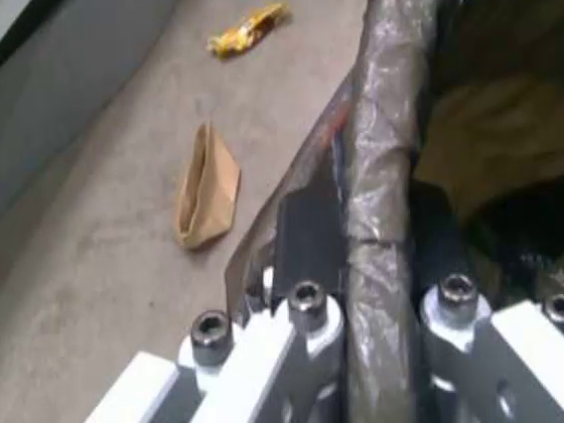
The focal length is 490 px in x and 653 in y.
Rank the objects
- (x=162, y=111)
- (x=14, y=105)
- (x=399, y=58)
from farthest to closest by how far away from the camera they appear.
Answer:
(x=162, y=111) → (x=14, y=105) → (x=399, y=58)

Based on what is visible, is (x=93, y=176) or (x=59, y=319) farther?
(x=93, y=176)

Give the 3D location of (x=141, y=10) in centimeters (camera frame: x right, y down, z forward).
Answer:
(-29.7, -32.0, 105.2)

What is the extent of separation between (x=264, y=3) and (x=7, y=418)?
2.678 feet

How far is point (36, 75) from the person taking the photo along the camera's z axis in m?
0.815

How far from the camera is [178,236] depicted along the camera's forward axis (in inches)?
28.32

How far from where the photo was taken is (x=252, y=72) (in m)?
0.995

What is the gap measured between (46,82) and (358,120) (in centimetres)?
84.0

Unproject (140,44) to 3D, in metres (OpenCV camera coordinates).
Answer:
(-0.300, -0.267, 1.061)

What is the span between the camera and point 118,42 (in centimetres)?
98.4

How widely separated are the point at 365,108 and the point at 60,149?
34.49 inches

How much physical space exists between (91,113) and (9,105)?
6.55 inches

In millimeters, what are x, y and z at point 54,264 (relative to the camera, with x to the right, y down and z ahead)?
(-327, 56, 742)

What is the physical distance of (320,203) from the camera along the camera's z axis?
0.125 meters

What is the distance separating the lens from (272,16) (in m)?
1.082

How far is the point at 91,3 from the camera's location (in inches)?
35.40

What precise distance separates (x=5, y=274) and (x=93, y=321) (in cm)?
17.7

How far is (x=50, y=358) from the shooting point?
2.130 feet

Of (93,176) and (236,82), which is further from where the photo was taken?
(236,82)

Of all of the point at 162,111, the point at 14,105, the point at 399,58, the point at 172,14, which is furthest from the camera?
the point at 172,14

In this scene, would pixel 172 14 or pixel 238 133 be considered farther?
pixel 172 14

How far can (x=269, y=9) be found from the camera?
3.534 feet

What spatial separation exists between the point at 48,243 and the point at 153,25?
483 mm
